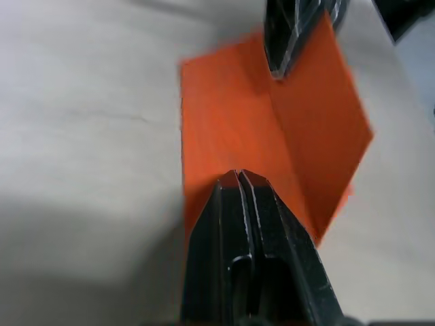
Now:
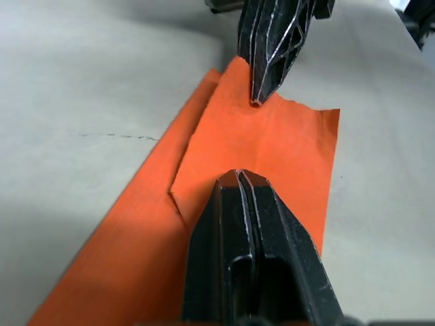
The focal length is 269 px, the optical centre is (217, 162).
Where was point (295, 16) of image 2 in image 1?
moved
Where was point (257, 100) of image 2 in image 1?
moved
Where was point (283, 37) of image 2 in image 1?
moved
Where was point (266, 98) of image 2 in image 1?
moved
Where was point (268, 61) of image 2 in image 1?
moved
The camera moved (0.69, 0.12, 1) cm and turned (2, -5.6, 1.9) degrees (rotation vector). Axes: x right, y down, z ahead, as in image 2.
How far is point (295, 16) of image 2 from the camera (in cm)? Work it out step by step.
In image 1: it moved, so can't triangulate
Depth ~ 11.8 cm
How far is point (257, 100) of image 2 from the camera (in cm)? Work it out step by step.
In image 1: it moved, so can't triangulate
Depth ~ 12.1 cm
